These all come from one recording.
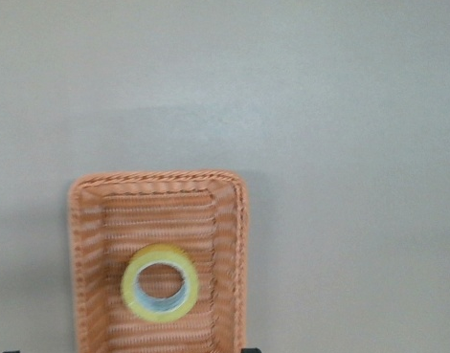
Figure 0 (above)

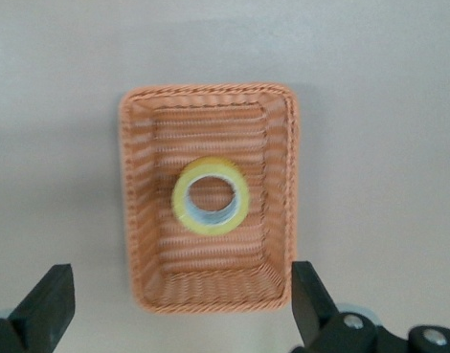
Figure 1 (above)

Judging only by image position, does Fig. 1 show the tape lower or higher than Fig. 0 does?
higher
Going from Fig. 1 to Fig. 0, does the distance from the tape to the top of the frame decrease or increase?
increase
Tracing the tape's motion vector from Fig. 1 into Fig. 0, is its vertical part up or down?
down
